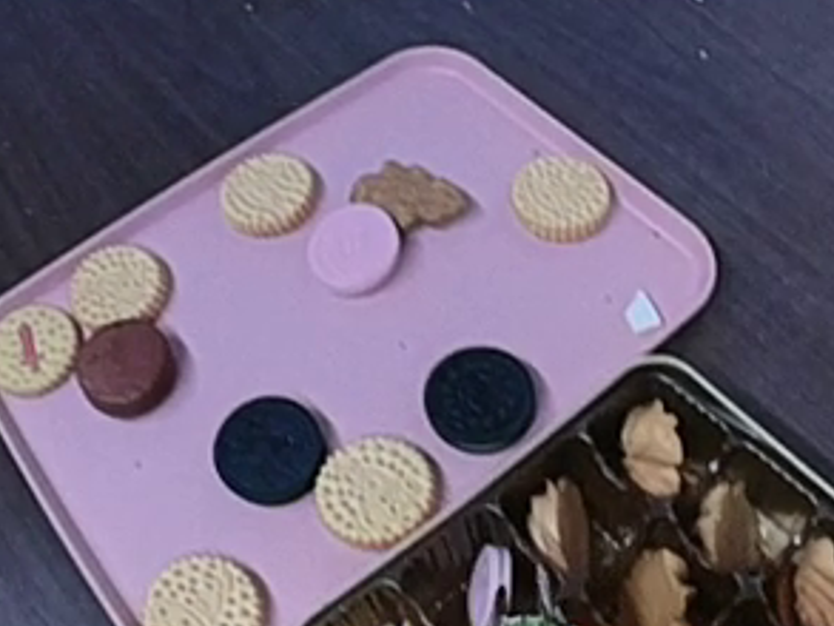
Input: which of the edge-on pink cookie at 357,243 and the pink tray does the camera see from farther away
Output: The edge-on pink cookie
